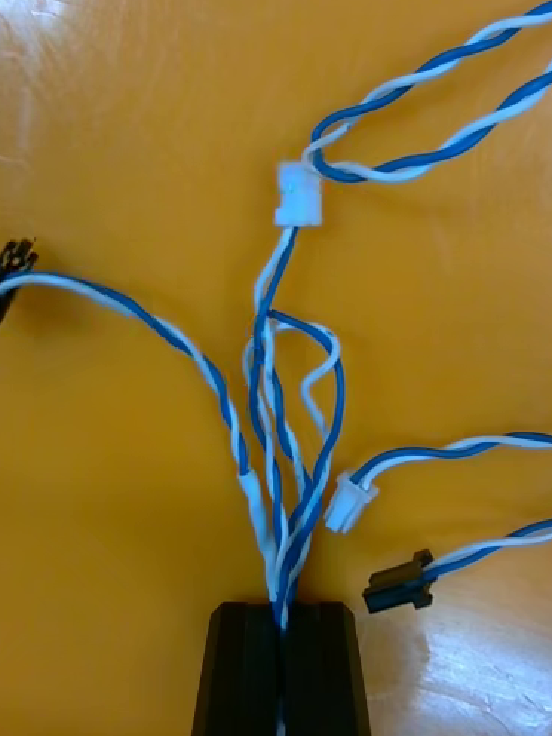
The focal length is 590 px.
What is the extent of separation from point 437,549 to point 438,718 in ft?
0.119

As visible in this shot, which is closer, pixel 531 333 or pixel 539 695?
pixel 531 333

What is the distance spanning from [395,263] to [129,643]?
0.265ft

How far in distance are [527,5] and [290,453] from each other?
70mm

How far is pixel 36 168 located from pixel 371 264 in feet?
0.162

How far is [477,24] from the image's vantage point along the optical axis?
7.3 cm

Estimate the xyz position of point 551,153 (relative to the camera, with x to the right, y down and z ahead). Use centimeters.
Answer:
(3.7, -2.9, 7.7)

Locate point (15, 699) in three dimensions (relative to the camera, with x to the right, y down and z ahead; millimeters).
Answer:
(-49, 62, 113)

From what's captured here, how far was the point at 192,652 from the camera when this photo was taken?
4.20 inches

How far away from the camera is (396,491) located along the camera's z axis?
93mm

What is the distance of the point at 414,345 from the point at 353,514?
1.08 inches

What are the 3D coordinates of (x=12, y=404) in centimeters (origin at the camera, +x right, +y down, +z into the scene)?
(-4.2, 0.6, 9.3)

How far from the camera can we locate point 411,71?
75 mm

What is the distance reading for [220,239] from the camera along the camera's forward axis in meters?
0.083

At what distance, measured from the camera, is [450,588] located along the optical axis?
0.099 meters

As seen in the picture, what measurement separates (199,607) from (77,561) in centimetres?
2.2

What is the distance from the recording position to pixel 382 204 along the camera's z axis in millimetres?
80

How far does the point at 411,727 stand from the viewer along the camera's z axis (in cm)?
10.9

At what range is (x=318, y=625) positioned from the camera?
0.095 metres

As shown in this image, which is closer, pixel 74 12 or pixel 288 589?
pixel 74 12
